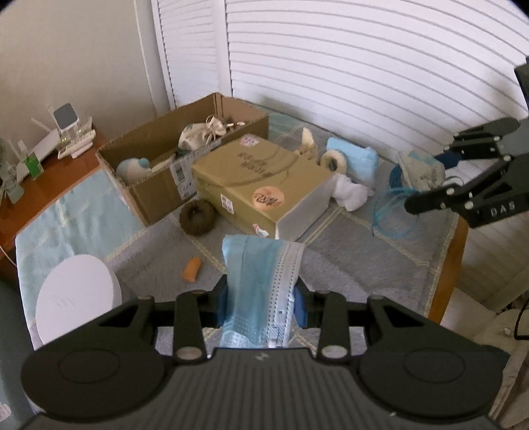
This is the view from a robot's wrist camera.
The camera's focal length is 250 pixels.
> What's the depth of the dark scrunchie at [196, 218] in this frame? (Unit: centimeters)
28.5
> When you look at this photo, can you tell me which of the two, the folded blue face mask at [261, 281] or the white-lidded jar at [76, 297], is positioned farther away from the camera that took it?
white-lidded jar
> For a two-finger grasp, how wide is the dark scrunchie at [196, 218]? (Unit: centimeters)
4.6
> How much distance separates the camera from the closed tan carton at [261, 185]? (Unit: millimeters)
240
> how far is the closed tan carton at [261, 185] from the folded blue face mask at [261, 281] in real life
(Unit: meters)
0.132
